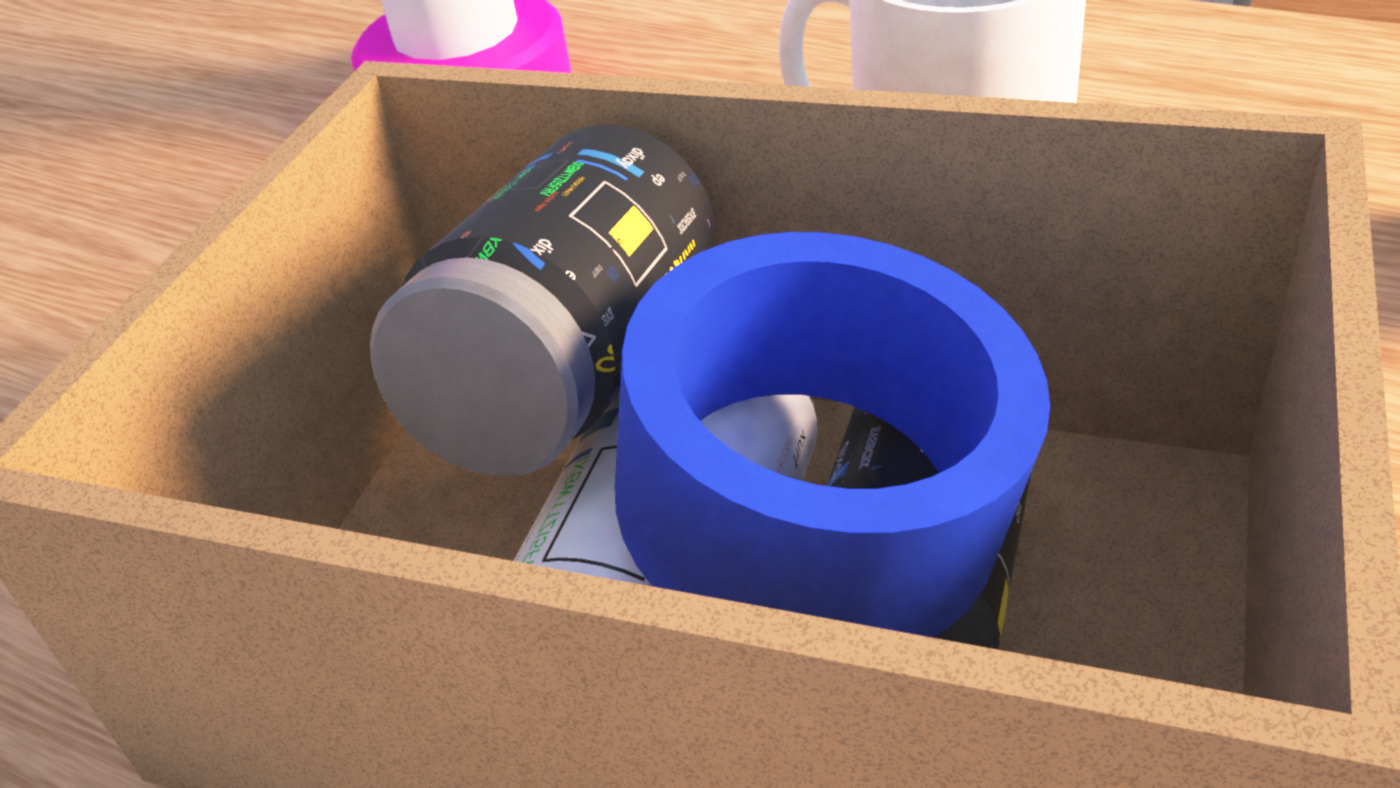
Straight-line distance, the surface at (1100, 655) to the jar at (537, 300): 0.186 m.
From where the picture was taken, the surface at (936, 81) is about 0.456 m away.
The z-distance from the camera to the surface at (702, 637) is 0.239 m.
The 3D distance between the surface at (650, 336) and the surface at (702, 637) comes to 0.089 m.
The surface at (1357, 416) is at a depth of 0.262 m.
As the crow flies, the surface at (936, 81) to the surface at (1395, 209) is 0.198 m.
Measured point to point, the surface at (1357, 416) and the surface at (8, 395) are 0.478 m apart.
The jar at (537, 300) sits 0.314 m from the camera.
